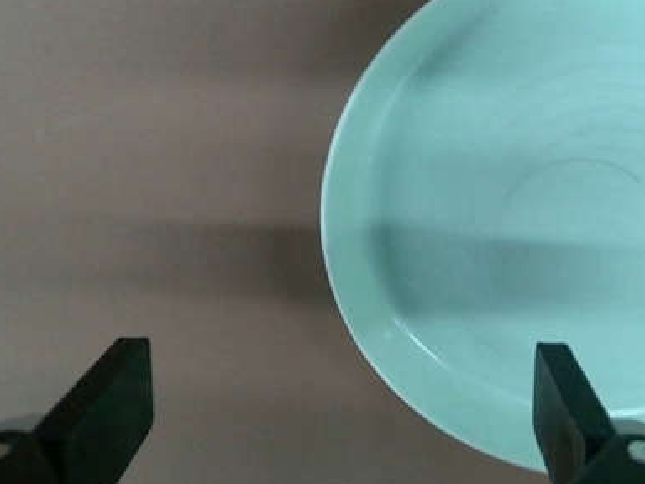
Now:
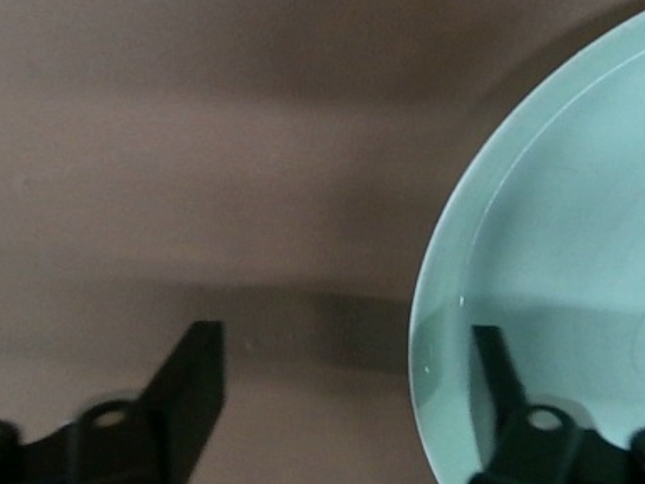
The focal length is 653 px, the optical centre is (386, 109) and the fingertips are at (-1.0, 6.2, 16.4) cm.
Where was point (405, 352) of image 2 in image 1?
[324, 268]
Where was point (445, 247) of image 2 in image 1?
[341, 179]
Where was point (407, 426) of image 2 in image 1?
[342, 324]
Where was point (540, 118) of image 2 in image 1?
[399, 69]
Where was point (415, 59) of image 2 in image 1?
[316, 40]
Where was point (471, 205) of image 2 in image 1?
[357, 145]
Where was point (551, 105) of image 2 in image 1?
[407, 57]
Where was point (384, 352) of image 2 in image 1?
[315, 270]
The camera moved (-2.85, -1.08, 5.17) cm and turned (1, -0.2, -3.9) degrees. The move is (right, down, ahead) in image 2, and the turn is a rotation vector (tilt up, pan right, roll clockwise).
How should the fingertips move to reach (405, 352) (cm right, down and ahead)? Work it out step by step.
Match in image 1: (324, 268)
Lens distortion: small
Without the rotation = (324, 268) rotated by (-1, 0.2, 3.9) degrees = (315, 276)
Shift in x = 315 − 405 = -90 px
Pixels from centre = 315 − 386 = -71 px
Depth = (focal length × move right − pixels from centre × move ahead) / shift = (653 × (-2.85) − (-71) × 5.17) / (-90) = (-1861.05 − (-367.07)) / (-90) = -1493.98 / (-90) = 16.6 cm
Right of the camera = (x − centre x) × depth / focal length = (405 − 386) × 16.6 / 653 = 0.5 cm
Down from the camera = (y − centre y) × depth / focal length = (352 − 109) × 16.6 / 653 = 6.2 cm
Offset = (right, down, depth) − fingertips = (0.5, 6.2, 16.6) − (-1.0, 6.2, 16.4) = (1.5, 0.0, 0.2) cm
Between the fingers? yes
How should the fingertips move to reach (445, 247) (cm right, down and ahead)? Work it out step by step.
Match in image 1: (341, 179)
Lens distortion: small
Without the rotation = (341, 179) rotated by (-1, 0.2, 3.9) degrees = (338, 187)
Shift in x = 338 − 445 = -107 px
Pixels from centre = 338 − 386 = -48 px
Depth = (focal length × move right − pixels from centre × move ahead) / shift = (653 × (-2.85) − (-48) × 5.17) / (-107) = (-1861.05 − (-248.16)) / (-107) = -1612.89 / (-107) = 15.1 cm
Right of the camera = (x − centre x) × depth / focal length = (445 − 386) × 15.1 / 653 = 1.4 cm
Down from the camera = (y − centre y) × depth / focal length = (247 − 109) × 15.1 / 653 = 3.2 cm
Offset = (right, down, depth) − fingertips = (1.4, 3.2, 15.1) − (-1.0, 6.2, 16.4) = (2.4, -3.0, -1.3) cm
Between the fingers? no
